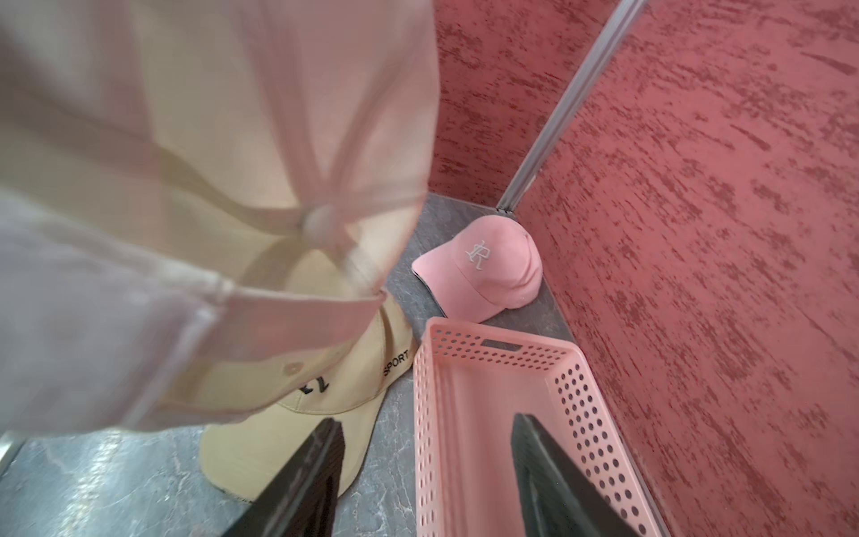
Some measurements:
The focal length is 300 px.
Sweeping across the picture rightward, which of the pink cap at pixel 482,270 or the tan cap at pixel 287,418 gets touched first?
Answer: the tan cap
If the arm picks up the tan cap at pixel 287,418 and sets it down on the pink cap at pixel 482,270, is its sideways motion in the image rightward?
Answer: yes
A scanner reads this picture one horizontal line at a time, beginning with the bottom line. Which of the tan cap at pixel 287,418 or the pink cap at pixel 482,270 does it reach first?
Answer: the tan cap
